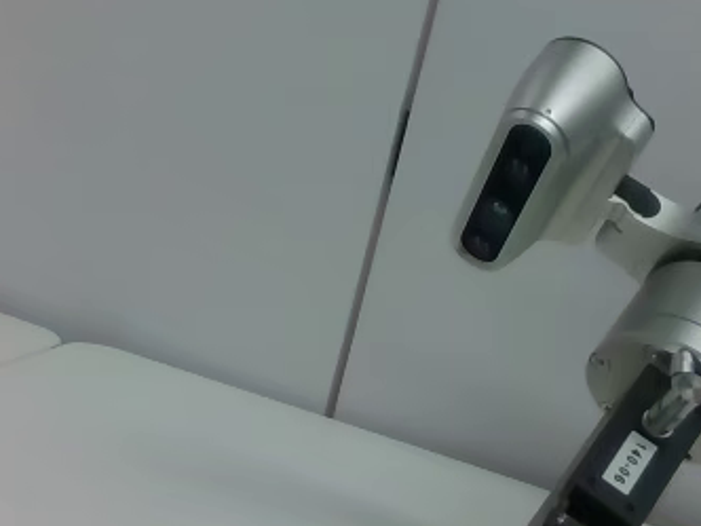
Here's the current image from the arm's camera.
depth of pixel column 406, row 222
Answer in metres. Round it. 0.81
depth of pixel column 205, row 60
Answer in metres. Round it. 0.84
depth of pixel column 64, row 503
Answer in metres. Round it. 0.59
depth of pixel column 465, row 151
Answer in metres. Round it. 0.80
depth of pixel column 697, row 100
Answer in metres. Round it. 0.76
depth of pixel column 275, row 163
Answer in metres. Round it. 0.83
